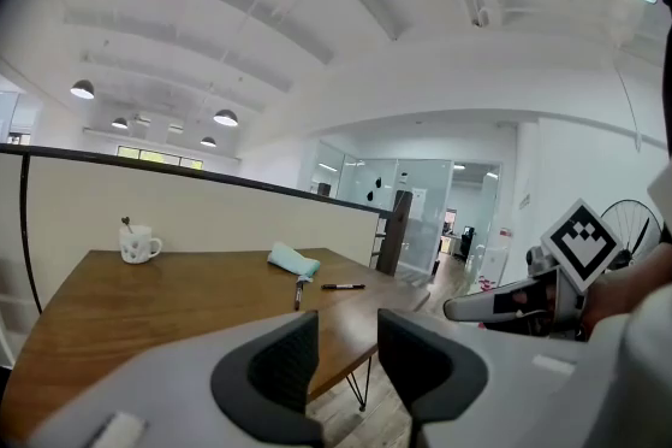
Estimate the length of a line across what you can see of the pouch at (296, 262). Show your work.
Real size: about 17.3 cm
Edges: (271, 250), (316, 272)
Apparent size = sqrt((316 - 271)^2 + (272 - 250)^2) = 50 px
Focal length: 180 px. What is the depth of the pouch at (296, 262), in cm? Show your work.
Distance from the camera = focal length * real size / apparent size = 180 * 17.3 / 50 = 62.3 cm
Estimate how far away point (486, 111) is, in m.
1.394
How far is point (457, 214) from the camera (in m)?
4.073
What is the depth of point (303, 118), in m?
3.209
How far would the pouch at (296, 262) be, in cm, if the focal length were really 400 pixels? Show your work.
Distance from the camera = focal length * real size / apparent size = 400 * 17.3 / 50 = 138.4 cm
